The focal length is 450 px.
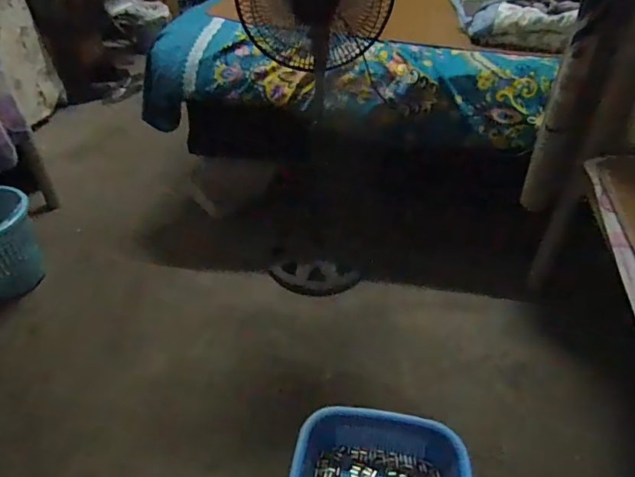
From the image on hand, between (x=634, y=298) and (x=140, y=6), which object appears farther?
(x=140, y=6)

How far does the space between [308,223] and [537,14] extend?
78.0 centimetres

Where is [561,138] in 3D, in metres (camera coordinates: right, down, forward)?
(0.530, -0.222, 1.010)

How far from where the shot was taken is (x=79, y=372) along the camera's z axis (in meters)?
0.992

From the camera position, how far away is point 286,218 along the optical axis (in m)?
1.237

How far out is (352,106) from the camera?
1.115m

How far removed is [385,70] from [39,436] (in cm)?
109.4

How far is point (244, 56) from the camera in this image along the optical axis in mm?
1119

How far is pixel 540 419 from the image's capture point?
0.973 m

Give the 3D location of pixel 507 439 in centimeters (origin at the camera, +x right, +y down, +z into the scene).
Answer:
(38.9, 41.2, 96.9)

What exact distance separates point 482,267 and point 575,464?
465mm

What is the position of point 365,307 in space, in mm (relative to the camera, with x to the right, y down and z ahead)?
(121, 176, 1192)

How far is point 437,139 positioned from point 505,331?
497mm

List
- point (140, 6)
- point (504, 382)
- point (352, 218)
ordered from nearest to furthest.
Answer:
1. point (504, 382)
2. point (352, 218)
3. point (140, 6)

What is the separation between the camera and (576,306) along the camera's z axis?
105.4 centimetres

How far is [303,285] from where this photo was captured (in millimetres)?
1234

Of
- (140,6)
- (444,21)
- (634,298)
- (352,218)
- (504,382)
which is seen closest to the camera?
(634,298)

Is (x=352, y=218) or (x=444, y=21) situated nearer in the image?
(x=352, y=218)

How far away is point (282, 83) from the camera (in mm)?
1111

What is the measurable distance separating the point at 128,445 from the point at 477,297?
894 mm

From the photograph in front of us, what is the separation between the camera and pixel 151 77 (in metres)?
1.141

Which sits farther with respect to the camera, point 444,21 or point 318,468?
point 444,21

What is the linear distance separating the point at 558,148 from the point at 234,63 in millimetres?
784
